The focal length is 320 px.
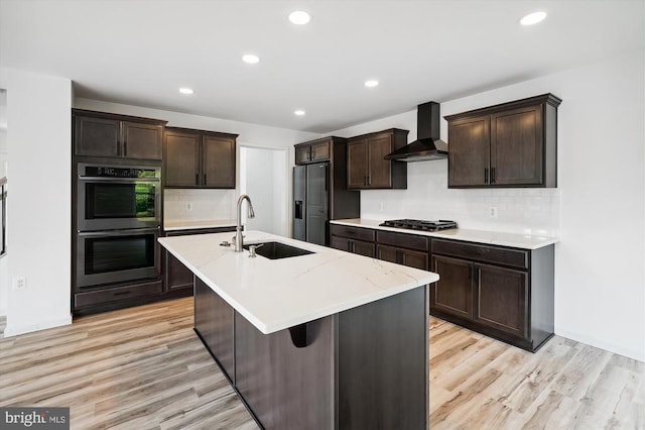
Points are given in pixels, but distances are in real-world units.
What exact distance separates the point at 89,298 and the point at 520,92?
5021 mm

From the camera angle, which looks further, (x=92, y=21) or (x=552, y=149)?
(x=552, y=149)

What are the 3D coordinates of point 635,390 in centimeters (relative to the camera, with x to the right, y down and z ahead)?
(213, 119, 217)

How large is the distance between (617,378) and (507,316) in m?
0.77

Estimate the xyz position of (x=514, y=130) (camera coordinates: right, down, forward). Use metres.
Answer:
(1.80, -0.79, 2.99)

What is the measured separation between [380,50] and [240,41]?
1101 mm

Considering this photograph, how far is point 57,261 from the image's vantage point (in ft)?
10.5

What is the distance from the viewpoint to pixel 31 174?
3.05m

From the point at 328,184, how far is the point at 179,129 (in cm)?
220

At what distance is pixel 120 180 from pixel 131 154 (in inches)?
12.3

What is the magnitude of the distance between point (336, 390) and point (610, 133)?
309 cm

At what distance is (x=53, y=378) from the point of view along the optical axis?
7.56ft

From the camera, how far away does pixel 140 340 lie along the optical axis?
9.54 feet

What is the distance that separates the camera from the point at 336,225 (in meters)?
4.76

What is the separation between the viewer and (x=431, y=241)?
3.38 metres

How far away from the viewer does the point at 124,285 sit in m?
3.66

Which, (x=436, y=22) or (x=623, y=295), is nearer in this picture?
(x=436, y=22)

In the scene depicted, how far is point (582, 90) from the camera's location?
2.84 metres

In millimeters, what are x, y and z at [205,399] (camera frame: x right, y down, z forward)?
(-774, 1213, 2100)

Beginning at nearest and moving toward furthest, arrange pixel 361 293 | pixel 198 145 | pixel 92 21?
pixel 361 293
pixel 92 21
pixel 198 145

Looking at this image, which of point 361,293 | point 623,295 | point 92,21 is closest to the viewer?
point 361,293

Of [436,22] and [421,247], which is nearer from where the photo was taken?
[436,22]

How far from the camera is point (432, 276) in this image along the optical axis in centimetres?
162
